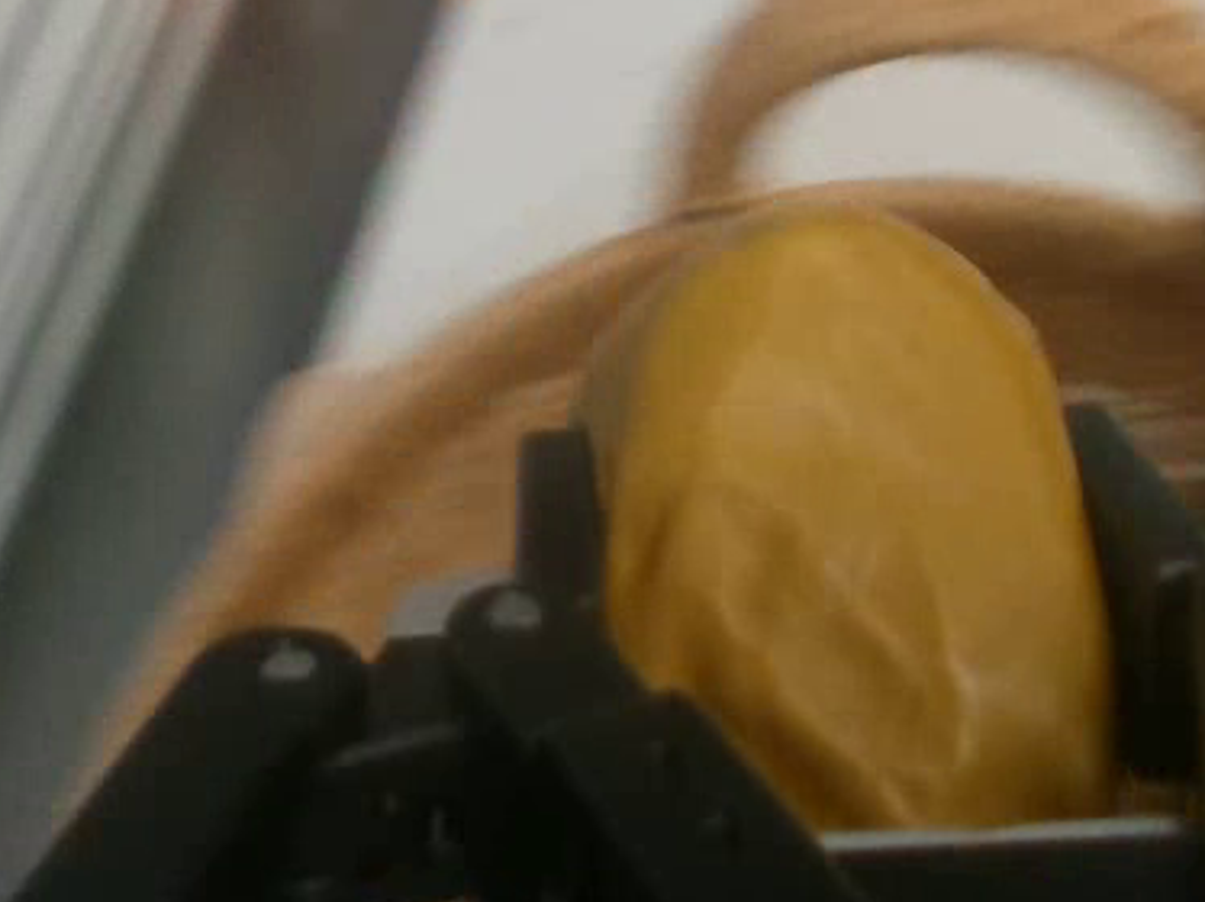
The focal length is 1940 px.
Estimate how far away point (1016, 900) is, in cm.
10.9
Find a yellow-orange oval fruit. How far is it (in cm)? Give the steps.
Pixel: (839, 488)
Edges: (606, 558), (1076, 495)
Apparent size = √((1076 − 606)² + (558 − 495)²) = 474 px
True size ≈ 3.8 cm
Distance = focal length × true size ÷ apparent size = 1940 × 3.8 ÷ 474 = 15.6 cm
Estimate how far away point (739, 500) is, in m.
0.152
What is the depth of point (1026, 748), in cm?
14.2
